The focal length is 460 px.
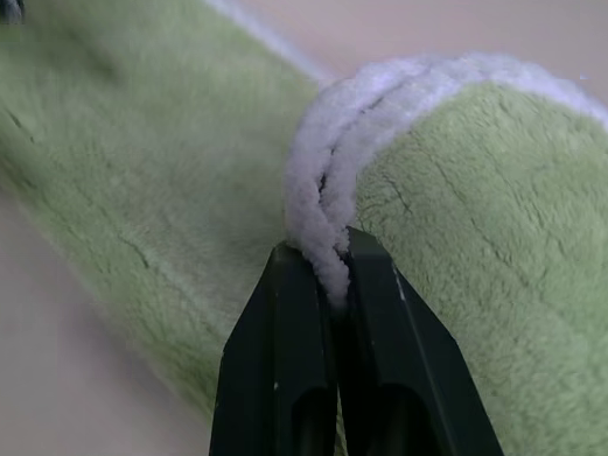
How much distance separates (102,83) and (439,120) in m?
0.107

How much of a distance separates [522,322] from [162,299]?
0.251 feet

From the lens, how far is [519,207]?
9.9 centimetres

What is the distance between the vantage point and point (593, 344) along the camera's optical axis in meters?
0.091

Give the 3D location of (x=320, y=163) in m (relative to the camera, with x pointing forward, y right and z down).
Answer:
(0.100, 0.003, -0.014)

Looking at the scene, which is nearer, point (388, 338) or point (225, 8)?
point (388, 338)

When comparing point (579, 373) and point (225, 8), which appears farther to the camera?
point (225, 8)

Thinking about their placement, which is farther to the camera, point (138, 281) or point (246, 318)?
point (138, 281)

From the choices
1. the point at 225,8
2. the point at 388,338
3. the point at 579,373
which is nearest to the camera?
the point at 388,338

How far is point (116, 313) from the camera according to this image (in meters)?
0.111

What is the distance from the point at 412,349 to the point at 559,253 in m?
0.051

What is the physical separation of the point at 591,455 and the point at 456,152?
2.35 inches

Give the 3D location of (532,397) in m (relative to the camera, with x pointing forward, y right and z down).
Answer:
(0.084, 0.040, 0.030)

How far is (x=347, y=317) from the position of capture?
0.240ft

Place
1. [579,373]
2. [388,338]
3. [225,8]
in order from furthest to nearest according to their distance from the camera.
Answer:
1. [225,8]
2. [579,373]
3. [388,338]

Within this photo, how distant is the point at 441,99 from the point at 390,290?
0.048m

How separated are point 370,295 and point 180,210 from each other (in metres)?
0.069

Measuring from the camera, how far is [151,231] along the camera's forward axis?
117mm

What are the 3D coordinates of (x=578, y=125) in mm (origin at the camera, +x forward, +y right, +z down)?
(108, 62, -24)

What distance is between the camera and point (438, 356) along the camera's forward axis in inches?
2.58

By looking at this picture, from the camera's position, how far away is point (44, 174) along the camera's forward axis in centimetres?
12.2

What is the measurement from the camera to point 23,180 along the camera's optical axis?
122mm

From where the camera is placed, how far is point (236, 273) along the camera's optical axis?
0.364ft
